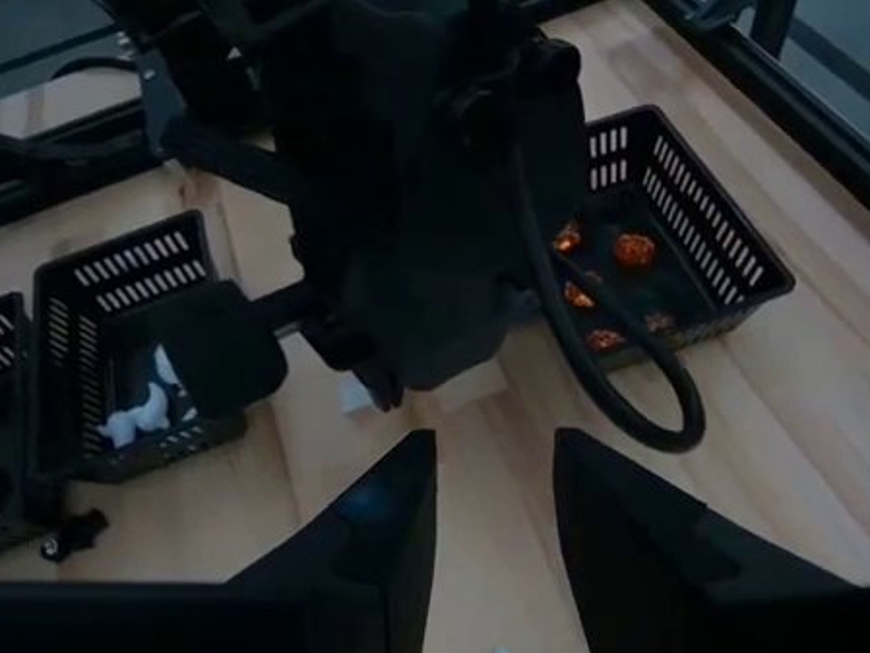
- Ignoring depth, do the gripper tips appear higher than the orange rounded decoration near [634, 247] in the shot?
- no
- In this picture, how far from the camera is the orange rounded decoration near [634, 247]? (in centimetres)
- 38.8cm
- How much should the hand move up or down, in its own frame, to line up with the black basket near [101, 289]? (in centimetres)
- down: 5.4cm
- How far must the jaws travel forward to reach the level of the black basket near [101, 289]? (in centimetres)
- 30.6cm
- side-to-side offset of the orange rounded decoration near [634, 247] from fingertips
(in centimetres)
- right: 11.2cm
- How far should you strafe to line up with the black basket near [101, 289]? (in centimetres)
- left: 23.0cm
